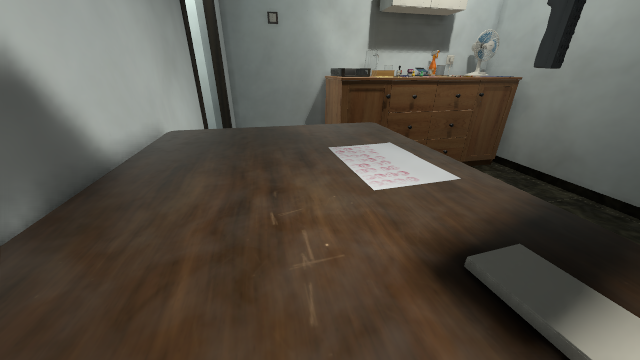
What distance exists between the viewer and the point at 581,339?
0.14m

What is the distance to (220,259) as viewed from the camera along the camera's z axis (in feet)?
0.70

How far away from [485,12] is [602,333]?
126.07 inches

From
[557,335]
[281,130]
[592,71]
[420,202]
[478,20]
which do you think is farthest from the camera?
[478,20]

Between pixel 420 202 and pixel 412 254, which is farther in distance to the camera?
pixel 420 202

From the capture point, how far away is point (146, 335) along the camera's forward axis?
0.502ft

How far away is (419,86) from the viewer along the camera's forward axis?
2010 millimetres

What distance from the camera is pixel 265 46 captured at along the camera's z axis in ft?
6.88

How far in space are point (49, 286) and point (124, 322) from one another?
0.276 ft

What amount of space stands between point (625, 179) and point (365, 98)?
1881mm

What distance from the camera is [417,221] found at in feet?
0.89

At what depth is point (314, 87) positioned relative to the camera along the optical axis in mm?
2324

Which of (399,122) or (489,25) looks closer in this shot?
(399,122)

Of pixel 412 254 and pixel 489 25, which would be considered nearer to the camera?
pixel 412 254

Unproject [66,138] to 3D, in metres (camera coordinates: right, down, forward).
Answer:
(-0.346, -0.057, 0.332)

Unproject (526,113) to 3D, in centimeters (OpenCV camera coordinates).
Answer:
(192.8, -62.1, 227.0)

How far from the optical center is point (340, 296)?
0.18 metres

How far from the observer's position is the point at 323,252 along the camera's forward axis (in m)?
0.22

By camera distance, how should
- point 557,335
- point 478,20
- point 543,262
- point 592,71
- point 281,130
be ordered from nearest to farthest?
point 557,335, point 543,262, point 281,130, point 592,71, point 478,20

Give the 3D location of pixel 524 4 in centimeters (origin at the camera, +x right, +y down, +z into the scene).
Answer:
(185.4, -159.1, 220.5)

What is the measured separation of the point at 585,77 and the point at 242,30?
269.4 cm

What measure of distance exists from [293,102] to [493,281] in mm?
2339

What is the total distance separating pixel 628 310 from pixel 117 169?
0.61 m
